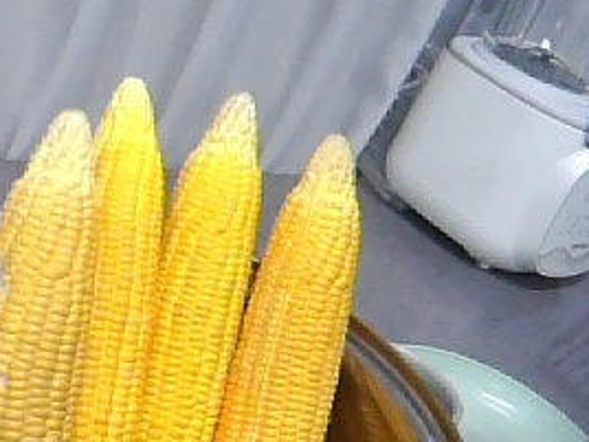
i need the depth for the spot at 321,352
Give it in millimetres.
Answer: 499 millimetres
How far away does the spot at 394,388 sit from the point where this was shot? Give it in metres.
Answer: 0.52 metres
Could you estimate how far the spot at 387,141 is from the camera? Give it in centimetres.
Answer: 109 centimetres
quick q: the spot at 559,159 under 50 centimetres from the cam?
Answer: no
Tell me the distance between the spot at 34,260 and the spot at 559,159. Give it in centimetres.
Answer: 65 centimetres
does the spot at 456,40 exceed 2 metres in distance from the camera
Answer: no
